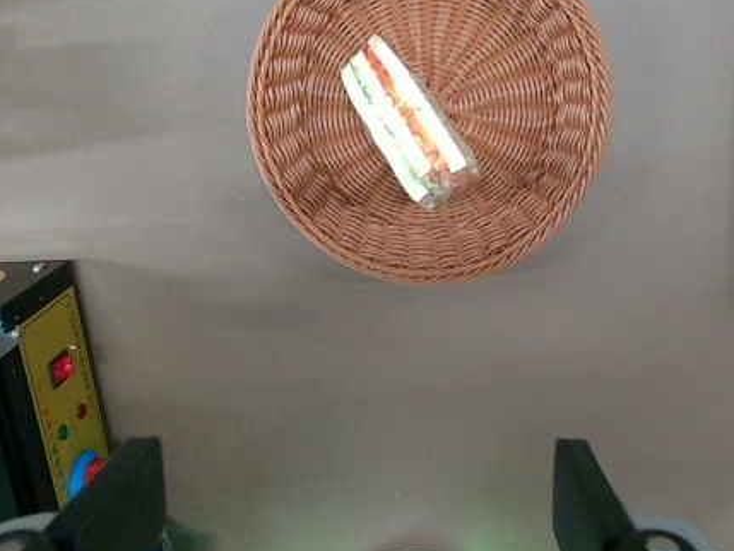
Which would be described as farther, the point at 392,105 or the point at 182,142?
the point at 182,142

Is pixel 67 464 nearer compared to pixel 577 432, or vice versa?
pixel 67 464

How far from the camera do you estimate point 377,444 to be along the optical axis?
2.316 feet

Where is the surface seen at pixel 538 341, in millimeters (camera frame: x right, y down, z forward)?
(170, 65, 651)

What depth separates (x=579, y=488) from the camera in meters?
0.12

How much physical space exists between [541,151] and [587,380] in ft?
0.80

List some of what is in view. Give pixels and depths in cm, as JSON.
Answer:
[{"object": "basket", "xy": [430, 98], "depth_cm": 51.1}]

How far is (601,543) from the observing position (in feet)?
0.37

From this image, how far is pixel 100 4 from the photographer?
1.870 feet

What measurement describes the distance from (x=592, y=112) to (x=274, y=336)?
36.7 cm

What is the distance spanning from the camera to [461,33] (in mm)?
533

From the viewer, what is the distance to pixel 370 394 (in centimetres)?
68.6

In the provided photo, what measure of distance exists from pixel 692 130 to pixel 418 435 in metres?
0.40

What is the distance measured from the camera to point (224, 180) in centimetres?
61.7

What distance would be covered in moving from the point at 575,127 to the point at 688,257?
183mm

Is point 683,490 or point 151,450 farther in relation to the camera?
point 683,490

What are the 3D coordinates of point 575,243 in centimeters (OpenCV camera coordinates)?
(19.7, -3.0, 61.2)

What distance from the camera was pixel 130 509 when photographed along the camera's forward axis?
0.14m
